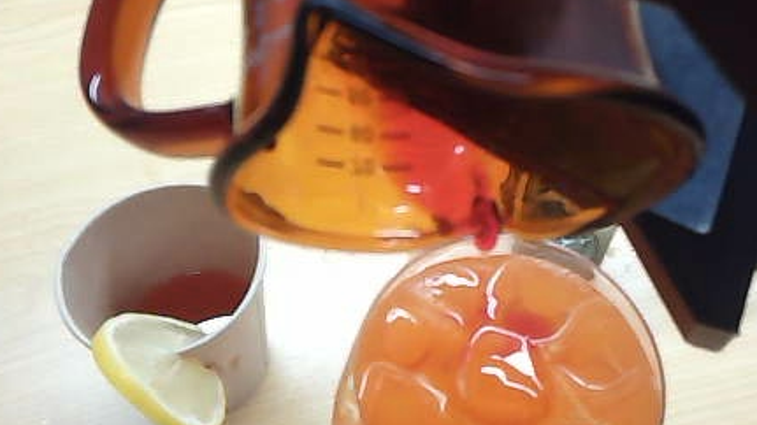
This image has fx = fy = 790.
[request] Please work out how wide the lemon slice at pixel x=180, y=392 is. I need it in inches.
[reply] 2.1 inches
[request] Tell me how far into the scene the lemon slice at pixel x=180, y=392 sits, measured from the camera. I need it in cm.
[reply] 27.0 centimeters
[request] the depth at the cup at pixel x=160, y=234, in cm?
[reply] 33.1 centimeters
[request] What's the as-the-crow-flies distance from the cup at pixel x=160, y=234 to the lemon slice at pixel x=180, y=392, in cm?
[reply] 8.4 centimeters
